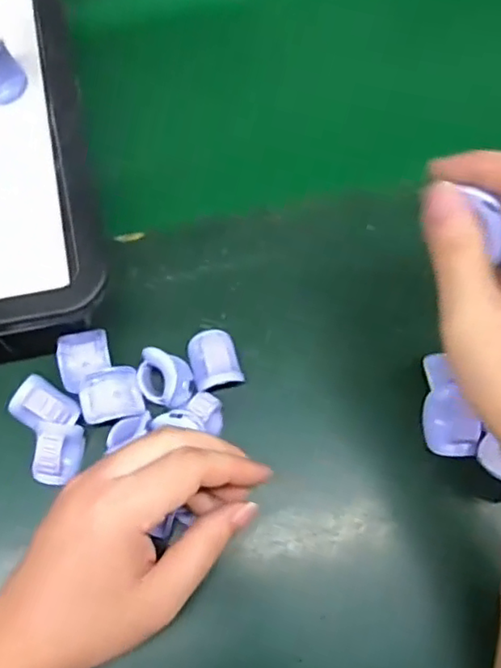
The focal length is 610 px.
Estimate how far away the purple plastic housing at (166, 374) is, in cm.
38.4
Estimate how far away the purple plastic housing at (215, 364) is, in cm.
38.1
